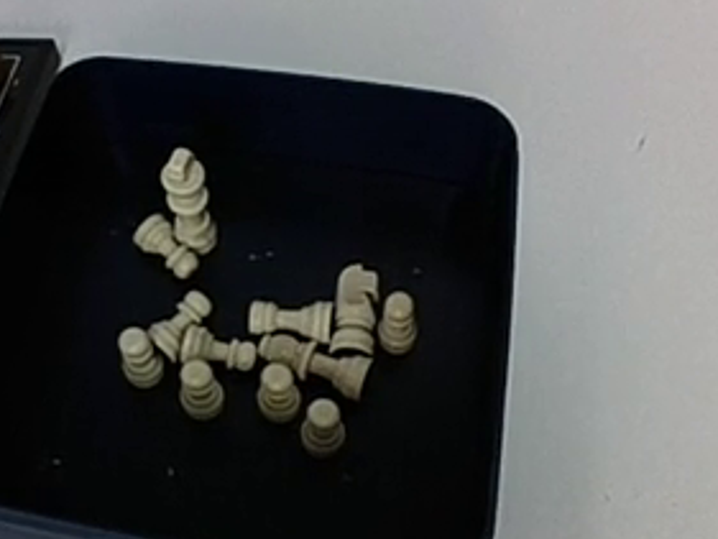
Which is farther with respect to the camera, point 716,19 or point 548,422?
point 716,19

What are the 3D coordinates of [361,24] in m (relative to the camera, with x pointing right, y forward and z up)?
(0.002, 0.431, 0.123)

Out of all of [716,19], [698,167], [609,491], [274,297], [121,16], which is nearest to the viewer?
[609,491]

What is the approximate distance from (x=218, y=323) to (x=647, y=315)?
17.6 cm

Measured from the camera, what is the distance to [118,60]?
1.083 feet

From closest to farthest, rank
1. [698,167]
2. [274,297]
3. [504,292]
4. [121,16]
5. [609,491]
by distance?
1. [504,292]
2. [609,491]
3. [274,297]
4. [698,167]
5. [121,16]

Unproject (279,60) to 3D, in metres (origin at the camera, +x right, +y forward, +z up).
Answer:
(-0.037, 0.415, 0.101)

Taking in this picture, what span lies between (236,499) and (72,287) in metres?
0.11

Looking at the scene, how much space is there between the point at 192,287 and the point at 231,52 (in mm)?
133

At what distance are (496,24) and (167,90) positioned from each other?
18.4cm

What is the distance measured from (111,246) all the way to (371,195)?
11.1 centimetres

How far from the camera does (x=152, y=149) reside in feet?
1.21

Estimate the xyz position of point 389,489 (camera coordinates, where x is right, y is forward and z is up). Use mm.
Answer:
(11, 306, -78)

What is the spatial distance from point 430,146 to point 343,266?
6.0 cm

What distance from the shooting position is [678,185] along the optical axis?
0.39 metres

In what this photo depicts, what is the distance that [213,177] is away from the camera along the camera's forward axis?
0.37 meters

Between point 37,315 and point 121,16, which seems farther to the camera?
point 121,16

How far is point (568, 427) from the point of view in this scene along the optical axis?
32.7 centimetres

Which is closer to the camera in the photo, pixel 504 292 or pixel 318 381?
pixel 504 292

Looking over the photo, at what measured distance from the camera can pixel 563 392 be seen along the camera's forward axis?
334mm

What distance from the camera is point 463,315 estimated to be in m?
0.34

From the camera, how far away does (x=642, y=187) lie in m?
0.39

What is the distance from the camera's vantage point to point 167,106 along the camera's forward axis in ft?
1.14
